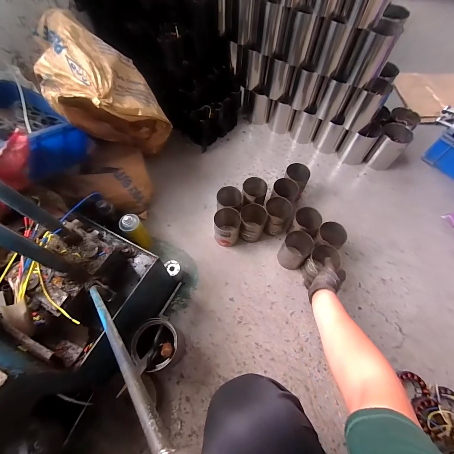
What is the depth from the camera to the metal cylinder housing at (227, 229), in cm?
88.4
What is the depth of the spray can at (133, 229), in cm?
83.6
